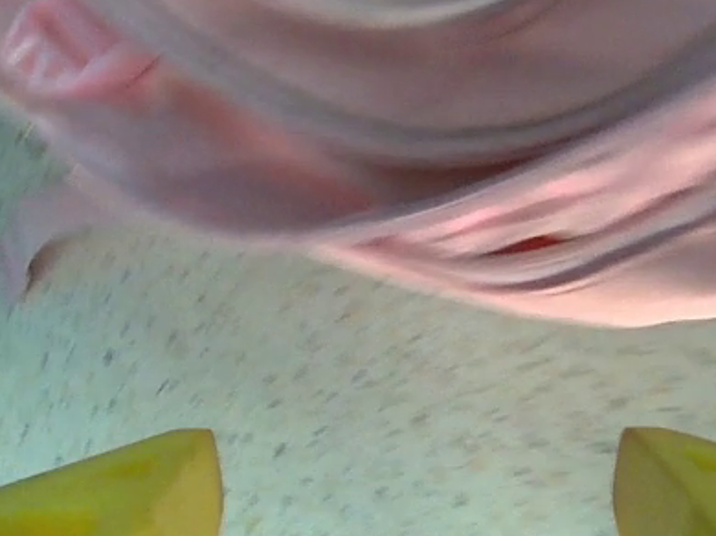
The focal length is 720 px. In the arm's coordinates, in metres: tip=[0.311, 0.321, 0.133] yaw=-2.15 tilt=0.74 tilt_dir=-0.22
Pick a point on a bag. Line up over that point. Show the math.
Bag: pixel (514, 120)
Where the gripper would land: (542, 409)
Offset right in the image ≈ 0.007 m (as if seen from straight overhead; perspective puts the point's pixel left of the landing spot)
Offset up in the image ≈ 0.063 m
Image right, in the arm's axes = (cos(yaw), sin(yaw)) = (cos(-2.15), sin(-2.15)) = (-0.547, -0.837)
Image up, in the arm's axes = (-sin(yaw), cos(yaw)) = (0.837, -0.547)
Move = offset right × image right + offset up × image up = 0.007 × (-0.547, -0.837) + 0.063 × (0.837, -0.547) = (0.049, -0.040) m
New position = tip + move = (0.311, 0.321) + (0.049, -0.040) = (0.360, 0.281) m
Distance to move = √(0.049² + (-0.040)²) = 0.063 m
Lined up already (within 0.02 m)? 0.063 ≥ 0.02, so no
